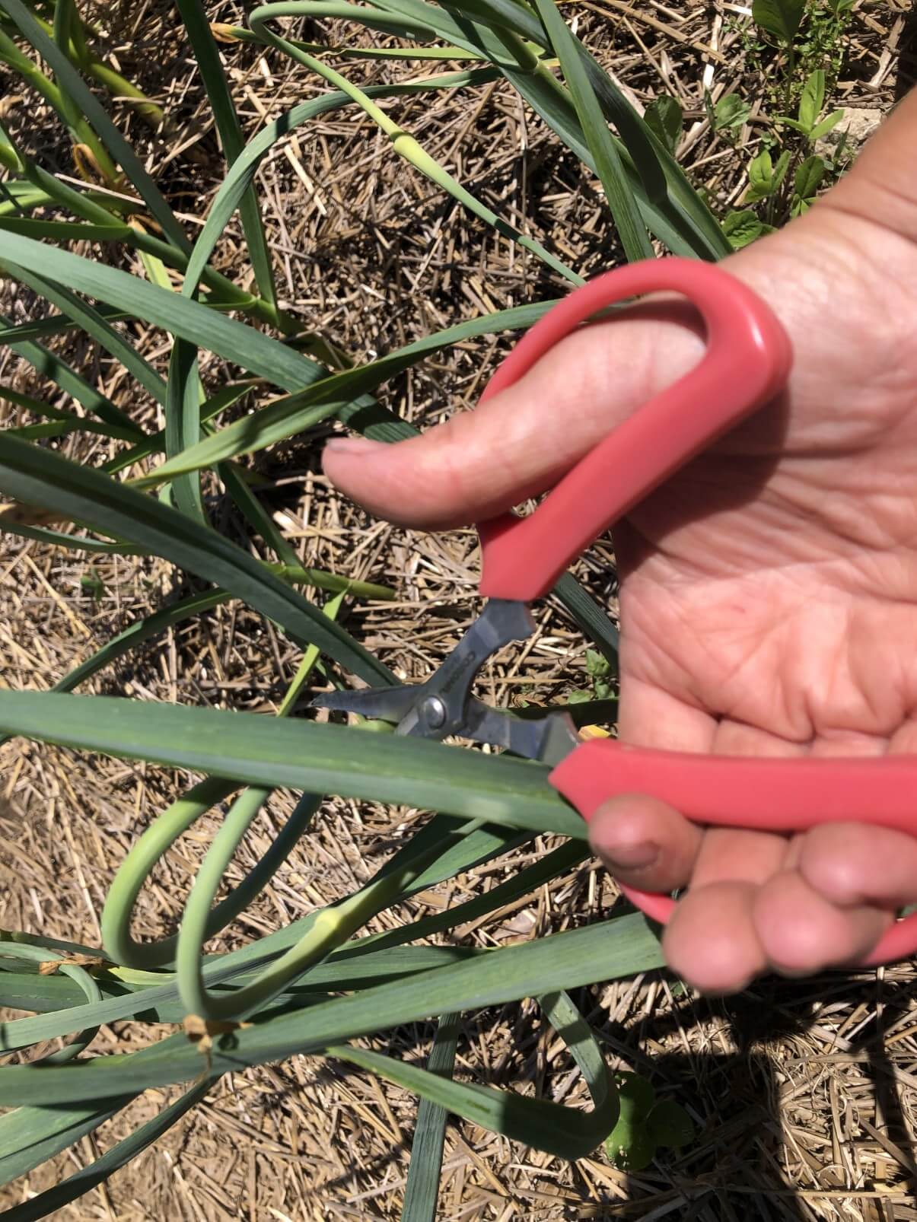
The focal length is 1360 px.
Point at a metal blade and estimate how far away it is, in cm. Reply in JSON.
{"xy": [463, 669], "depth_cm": 34.2}
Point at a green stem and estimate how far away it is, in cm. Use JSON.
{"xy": [410, 141], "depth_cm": 39.5}
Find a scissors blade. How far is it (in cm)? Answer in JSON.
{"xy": [521, 732], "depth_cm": 33.1}
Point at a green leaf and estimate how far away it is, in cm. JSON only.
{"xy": [332, 396], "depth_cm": 34.0}
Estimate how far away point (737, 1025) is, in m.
0.450
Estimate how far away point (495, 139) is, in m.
0.477
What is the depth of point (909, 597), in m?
0.355
